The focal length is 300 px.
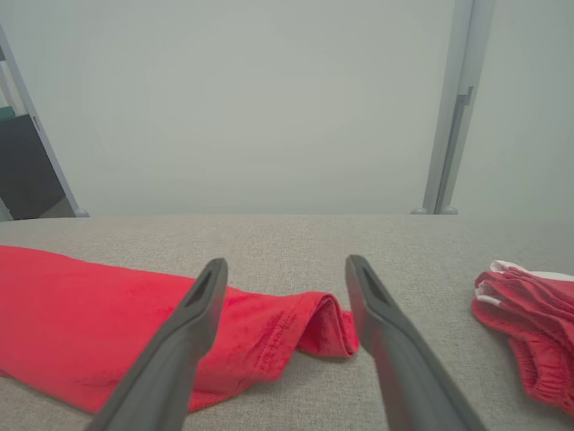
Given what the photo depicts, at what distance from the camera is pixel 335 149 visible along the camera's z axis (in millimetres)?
688

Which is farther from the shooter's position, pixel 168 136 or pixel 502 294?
pixel 168 136

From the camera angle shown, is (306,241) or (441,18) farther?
(441,18)

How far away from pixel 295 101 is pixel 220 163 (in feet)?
0.749

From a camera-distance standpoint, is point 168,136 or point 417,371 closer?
point 417,371

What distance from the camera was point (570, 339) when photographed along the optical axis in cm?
15.3

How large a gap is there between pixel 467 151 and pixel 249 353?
67.6 centimetres

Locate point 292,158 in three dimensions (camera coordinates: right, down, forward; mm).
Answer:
(13, -133, 707)

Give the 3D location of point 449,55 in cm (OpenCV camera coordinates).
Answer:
(31.3, -30.7, 58.8)

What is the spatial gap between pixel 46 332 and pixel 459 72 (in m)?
0.752

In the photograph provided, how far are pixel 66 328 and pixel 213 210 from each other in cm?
57.0

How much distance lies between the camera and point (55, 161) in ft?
2.600

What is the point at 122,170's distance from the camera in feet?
2.545

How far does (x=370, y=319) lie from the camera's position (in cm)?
7.9

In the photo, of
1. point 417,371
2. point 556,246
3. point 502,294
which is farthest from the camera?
point 556,246

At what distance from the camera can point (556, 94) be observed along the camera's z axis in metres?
0.586

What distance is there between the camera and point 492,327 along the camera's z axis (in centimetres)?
21.8

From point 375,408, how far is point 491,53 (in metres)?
0.673

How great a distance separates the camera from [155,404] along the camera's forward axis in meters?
0.055

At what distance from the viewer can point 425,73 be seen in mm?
605

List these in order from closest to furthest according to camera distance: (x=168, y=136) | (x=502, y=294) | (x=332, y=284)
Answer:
1. (x=502, y=294)
2. (x=332, y=284)
3. (x=168, y=136)

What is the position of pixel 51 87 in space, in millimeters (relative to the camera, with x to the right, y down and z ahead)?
(-553, -302, 693)

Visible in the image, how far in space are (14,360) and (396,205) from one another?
28.41 inches
